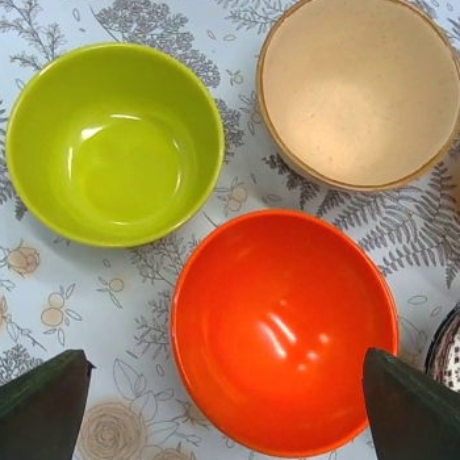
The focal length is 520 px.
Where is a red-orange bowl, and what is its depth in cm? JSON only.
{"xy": [279, 309], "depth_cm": 28.1}
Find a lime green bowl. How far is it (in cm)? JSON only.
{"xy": [116, 126], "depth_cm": 31.1}
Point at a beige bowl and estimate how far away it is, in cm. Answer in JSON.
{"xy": [362, 80], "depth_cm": 31.7}
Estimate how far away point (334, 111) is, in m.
0.32
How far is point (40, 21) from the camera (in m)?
0.33
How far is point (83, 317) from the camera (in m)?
0.30
